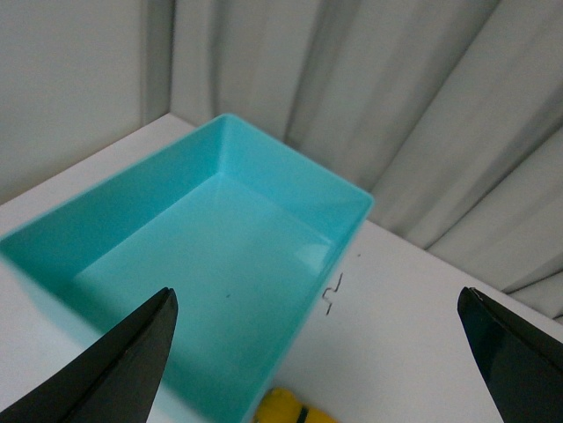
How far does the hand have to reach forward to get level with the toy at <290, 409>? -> The along-axis distance from the fingertips to the toy at <290, 409> works out to 4.7 in.
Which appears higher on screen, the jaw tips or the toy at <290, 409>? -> In the picture, the jaw tips appear higher than the toy at <290, 409>.
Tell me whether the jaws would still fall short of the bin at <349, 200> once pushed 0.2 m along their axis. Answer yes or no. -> yes
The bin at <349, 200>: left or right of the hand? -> To center on the bin at <349, 200>, the arm must translate right.
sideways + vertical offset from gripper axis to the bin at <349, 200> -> The in-plane displacement from the gripper axis to the bin at <349, 200> amounts to 3.2 in right and 5.6 in down.
